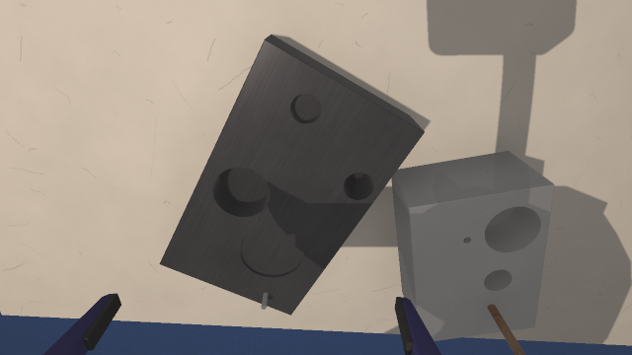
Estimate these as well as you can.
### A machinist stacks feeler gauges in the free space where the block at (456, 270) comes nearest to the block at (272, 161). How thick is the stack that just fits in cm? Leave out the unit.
1.4

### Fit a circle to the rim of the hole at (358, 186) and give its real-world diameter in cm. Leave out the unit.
2.3

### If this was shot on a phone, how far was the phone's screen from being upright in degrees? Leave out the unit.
64

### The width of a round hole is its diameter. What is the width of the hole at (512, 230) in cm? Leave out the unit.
4.0

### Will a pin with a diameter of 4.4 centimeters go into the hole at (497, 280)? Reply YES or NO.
NO

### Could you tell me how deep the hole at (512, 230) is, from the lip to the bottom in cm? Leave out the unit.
3.4

